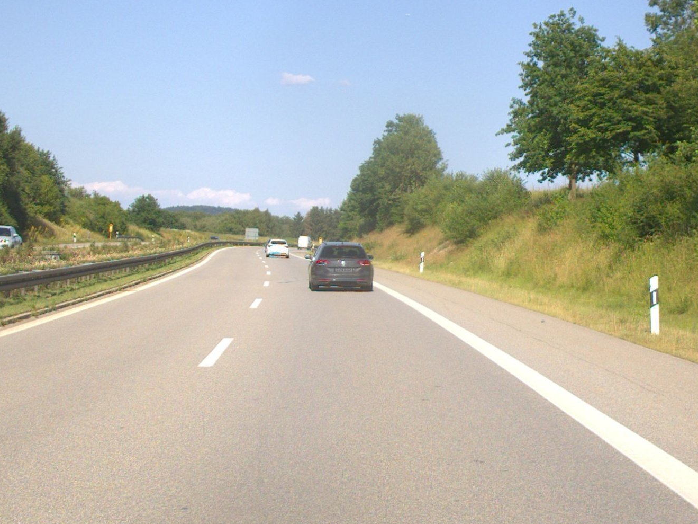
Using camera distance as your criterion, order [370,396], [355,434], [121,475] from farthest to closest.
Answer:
1. [370,396]
2. [355,434]
3. [121,475]

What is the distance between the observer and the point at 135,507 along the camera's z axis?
10.2 m

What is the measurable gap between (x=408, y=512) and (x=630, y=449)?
3.35 metres

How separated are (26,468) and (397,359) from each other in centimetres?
1042

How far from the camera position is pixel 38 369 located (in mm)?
20337

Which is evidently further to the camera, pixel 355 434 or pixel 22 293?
pixel 22 293

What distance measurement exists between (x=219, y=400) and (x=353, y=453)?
4076 mm

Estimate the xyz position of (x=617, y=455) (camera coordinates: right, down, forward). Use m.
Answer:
(1.85, 1.33, 12.50)

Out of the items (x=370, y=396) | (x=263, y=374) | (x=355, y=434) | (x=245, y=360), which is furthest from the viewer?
(x=245, y=360)

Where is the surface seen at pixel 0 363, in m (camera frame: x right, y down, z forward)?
(-4.08, 1.17, 21.27)

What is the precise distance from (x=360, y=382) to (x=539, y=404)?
2.90m

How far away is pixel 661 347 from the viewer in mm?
24630

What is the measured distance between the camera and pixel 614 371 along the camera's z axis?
65.6 feet

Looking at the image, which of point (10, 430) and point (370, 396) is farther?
point (370, 396)

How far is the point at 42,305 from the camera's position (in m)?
34.6

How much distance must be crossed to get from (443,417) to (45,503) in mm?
5556

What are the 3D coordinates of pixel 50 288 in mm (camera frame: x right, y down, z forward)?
(-6638, 584, 40310)

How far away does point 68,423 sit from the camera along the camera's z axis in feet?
48.2

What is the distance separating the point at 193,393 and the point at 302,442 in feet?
13.6

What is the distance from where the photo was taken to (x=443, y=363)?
21.6 metres

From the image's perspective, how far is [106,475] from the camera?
11454 millimetres

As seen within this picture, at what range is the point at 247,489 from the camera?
1088 cm
